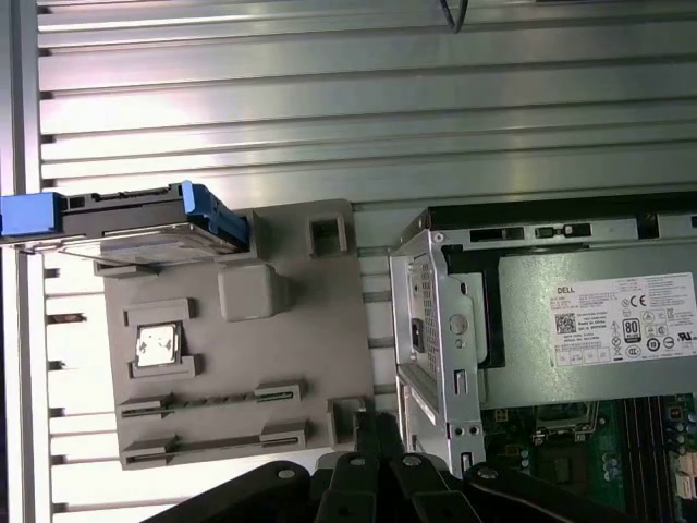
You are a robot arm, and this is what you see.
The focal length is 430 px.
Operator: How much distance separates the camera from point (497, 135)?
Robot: 38.4 centimeters
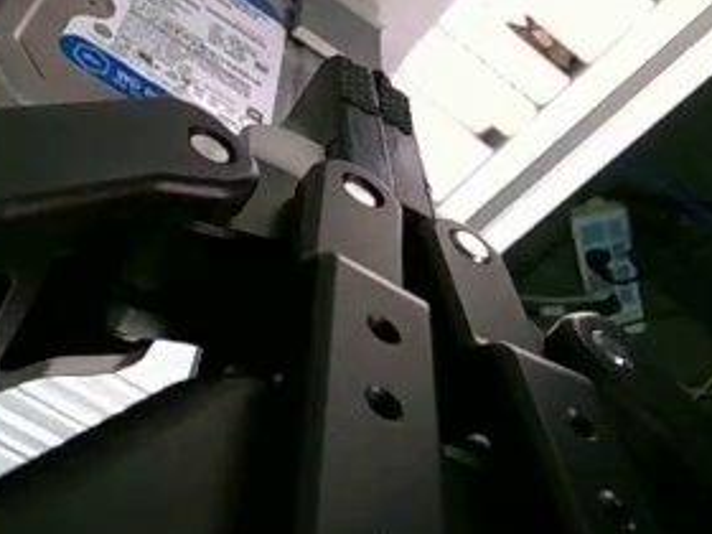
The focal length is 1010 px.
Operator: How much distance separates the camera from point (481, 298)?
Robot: 11.8 centimeters
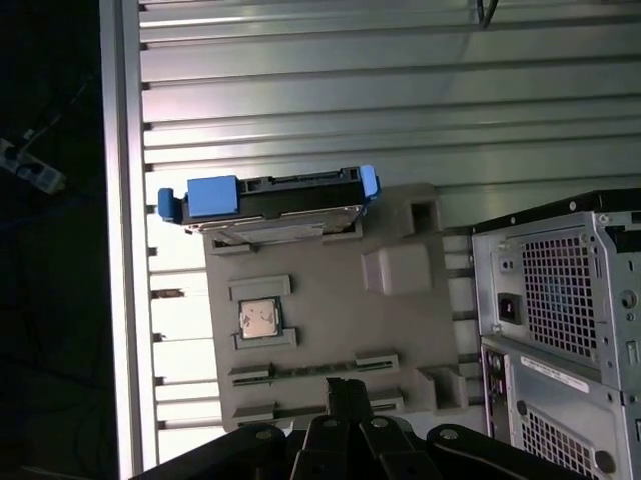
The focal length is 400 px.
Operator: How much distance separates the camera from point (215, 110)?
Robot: 37.4 centimeters
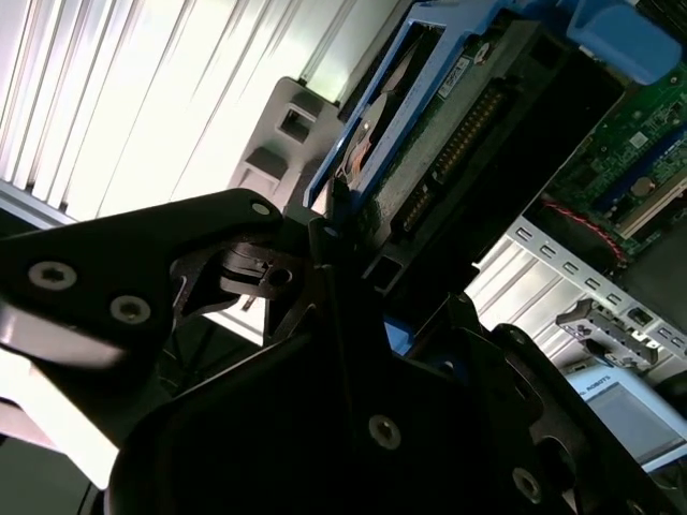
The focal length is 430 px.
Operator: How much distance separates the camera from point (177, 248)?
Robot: 8.6 centimeters
